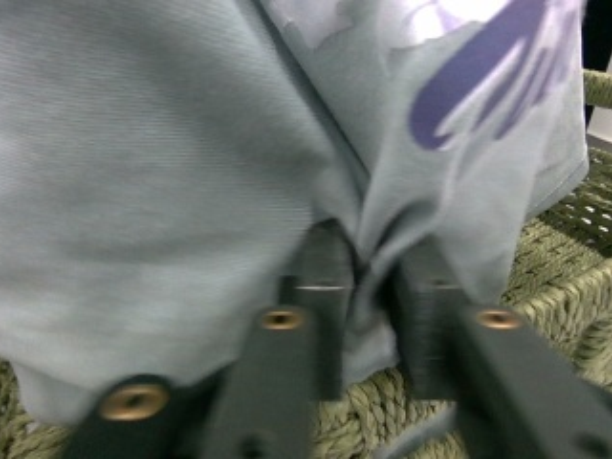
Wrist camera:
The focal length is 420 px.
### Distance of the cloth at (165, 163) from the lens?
approximately 3.6 inches

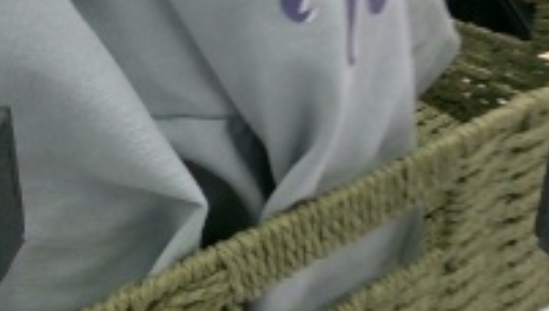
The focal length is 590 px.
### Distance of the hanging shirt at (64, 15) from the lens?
approximately 5.4 inches

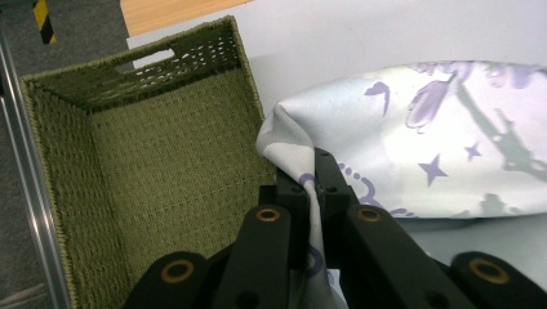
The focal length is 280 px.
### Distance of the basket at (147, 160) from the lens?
approximately 16.6 inches

